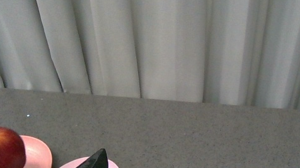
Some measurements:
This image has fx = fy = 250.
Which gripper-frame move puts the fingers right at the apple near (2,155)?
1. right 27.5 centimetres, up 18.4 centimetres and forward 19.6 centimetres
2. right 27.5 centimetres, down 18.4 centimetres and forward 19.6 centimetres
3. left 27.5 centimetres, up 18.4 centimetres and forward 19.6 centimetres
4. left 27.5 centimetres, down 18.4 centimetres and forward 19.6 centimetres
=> 4
